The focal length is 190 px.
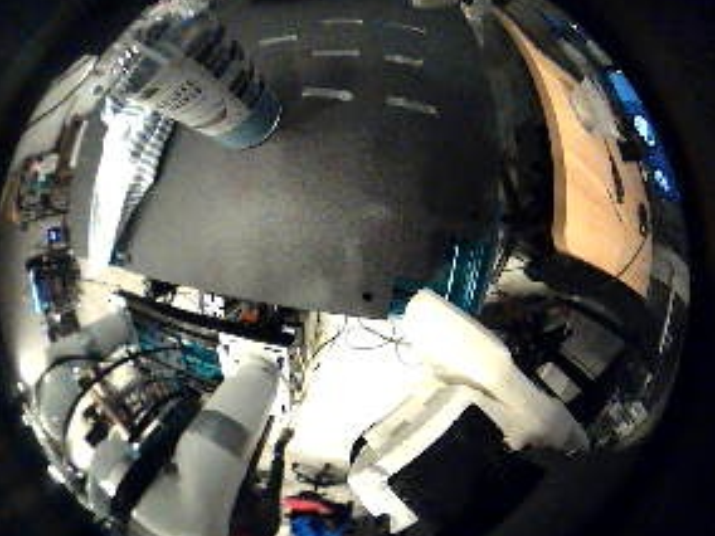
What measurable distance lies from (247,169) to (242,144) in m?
0.03

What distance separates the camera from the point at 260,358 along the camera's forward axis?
0.27m

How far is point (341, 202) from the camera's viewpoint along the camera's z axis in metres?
0.16

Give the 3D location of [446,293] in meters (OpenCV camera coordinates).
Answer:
(0.093, 0.025, 0.188)

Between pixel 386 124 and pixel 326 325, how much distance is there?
998mm

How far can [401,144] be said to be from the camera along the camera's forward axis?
0.15 metres

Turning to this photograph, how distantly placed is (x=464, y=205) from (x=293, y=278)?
176mm

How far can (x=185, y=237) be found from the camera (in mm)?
166

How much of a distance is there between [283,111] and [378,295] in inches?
7.98

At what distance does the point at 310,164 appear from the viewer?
15.5cm

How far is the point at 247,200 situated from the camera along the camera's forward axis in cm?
16.1

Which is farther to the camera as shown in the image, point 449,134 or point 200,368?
point 200,368

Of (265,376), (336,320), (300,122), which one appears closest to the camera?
(300,122)

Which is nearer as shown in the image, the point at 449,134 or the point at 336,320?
the point at 449,134

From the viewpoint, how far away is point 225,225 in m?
0.17

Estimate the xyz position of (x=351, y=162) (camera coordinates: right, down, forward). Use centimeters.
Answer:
(-0.4, -9.3, 15.5)

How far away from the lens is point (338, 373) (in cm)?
106.7

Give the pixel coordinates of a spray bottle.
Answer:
[192,71]
